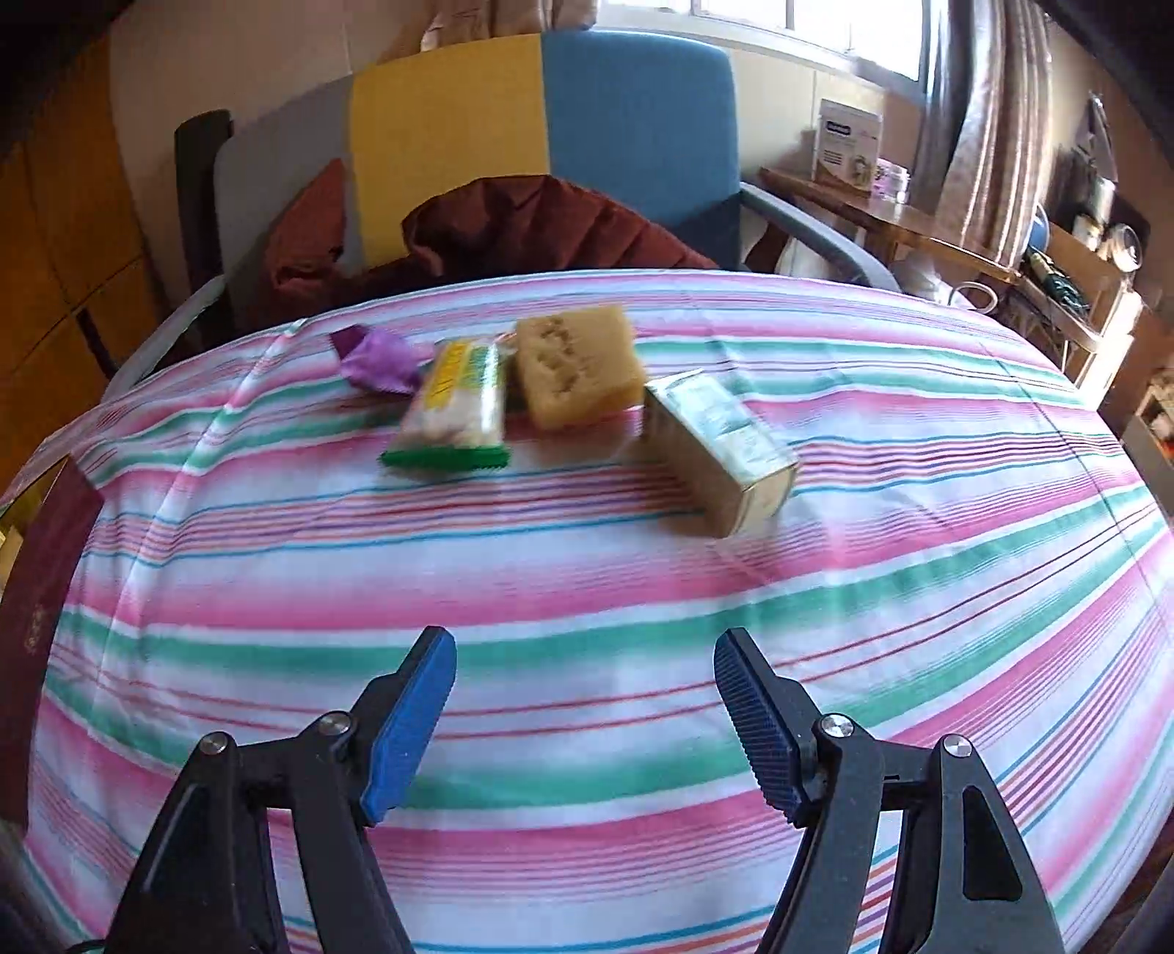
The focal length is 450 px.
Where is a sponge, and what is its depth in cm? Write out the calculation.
Location: (580, 372)
Endpoints: (520, 377), (636, 356)
Apparent size = sqrt((636 - 520)^2 + (377 - 356)^2) = 118 px
Real size ≈ 5.5 cm
Distance from the camera = focal length * real size / apparent size = 450 * 5.5 / 118 = 21.0 cm
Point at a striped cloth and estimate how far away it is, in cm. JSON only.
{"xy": [968, 558], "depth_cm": 15.7}
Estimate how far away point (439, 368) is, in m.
0.212
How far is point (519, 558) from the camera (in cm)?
16.7
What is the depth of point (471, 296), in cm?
31.8
